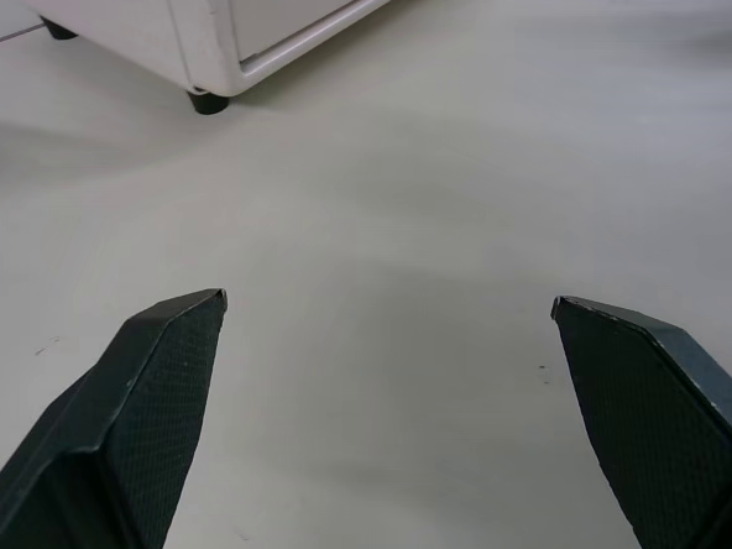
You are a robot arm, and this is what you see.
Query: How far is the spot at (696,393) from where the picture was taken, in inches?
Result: roughly 2.5 in
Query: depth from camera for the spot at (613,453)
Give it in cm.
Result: roughly 7.9 cm
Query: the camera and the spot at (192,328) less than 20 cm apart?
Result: yes
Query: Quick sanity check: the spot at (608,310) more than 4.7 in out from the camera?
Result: no
